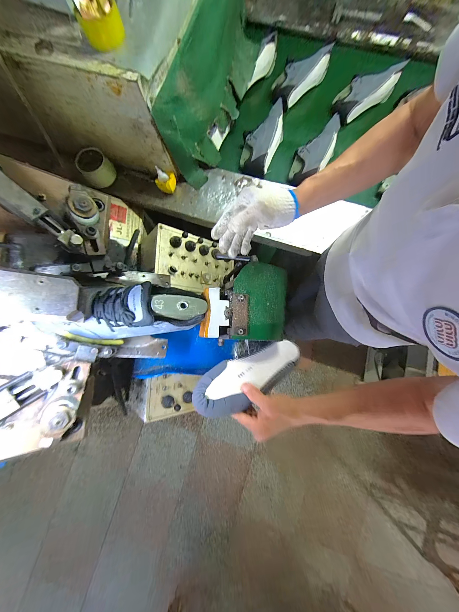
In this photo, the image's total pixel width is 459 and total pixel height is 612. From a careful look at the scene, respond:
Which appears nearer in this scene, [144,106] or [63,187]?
[63,187]

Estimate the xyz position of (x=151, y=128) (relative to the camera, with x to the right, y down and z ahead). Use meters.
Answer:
(-0.236, -0.539, 0.617)

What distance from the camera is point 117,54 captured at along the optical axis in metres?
0.512

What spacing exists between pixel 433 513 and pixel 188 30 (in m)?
2.657

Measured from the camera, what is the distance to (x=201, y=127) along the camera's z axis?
0.743 meters

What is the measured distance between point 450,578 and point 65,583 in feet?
7.701

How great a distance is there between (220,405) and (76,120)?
0.993 m

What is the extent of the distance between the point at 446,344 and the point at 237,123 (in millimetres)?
1069

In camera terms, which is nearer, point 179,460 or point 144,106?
point 144,106

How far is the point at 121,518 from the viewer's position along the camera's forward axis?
129.0cm

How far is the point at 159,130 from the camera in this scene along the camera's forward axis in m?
0.630

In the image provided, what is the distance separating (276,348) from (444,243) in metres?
0.358

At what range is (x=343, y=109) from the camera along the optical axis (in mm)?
811

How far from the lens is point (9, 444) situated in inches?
11.57

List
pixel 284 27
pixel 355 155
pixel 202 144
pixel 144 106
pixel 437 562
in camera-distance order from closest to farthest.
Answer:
1. pixel 355 155
2. pixel 144 106
3. pixel 202 144
4. pixel 284 27
5. pixel 437 562

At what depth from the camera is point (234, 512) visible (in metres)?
1.302

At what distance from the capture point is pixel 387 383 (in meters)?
0.389

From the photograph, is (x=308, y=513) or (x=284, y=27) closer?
(x=284, y=27)

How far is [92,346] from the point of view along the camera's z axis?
0.357 meters

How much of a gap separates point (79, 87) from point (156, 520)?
2186mm

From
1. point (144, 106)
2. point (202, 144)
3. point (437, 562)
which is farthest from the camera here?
point (437, 562)

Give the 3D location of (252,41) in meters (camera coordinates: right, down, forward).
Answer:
(0.090, -1.041, 0.800)

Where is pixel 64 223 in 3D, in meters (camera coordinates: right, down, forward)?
(-0.278, -0.138, 0.342)
